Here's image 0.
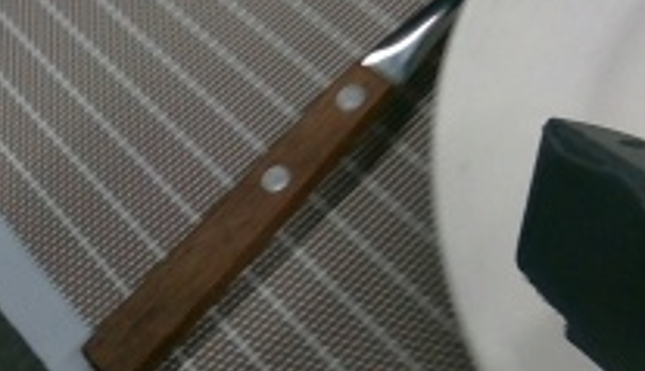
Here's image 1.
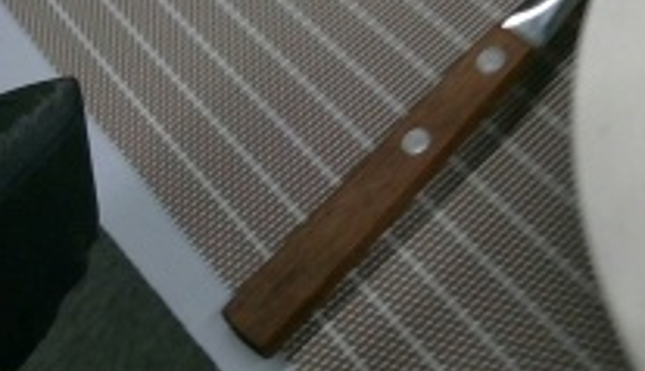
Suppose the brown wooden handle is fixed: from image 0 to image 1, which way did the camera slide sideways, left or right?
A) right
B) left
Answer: B
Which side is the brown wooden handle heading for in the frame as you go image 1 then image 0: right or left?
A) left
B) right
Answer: A
